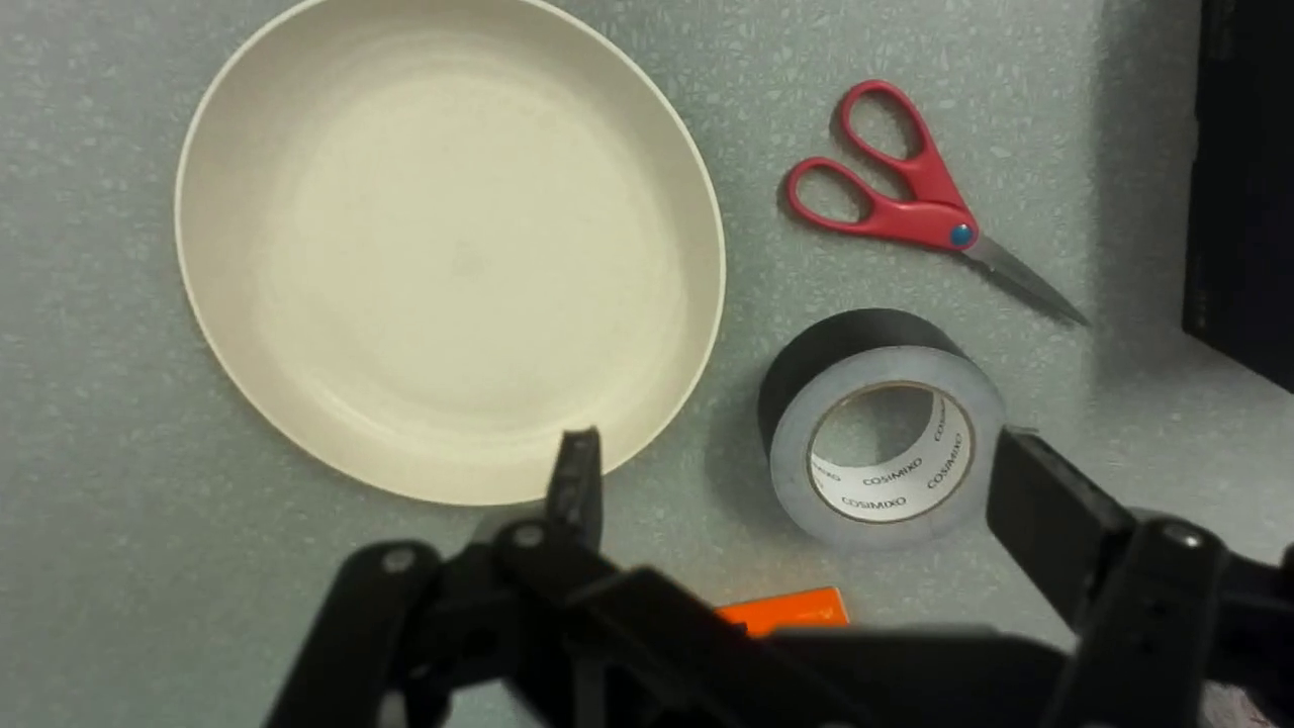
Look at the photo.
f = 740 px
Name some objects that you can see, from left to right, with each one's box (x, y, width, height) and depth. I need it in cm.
beige plate: [176, 0, 549, 505]; 37.0 cm
orange object: [717, 587, 132, 50]; 45.3 cm
roll of black tape: [758, 309, 246, 239]; 38.2 cm
red scissors: [785, 80, 303, 246]; 35.7 cm
black box: [1183, 0, 111, 391]; 34.4 cm

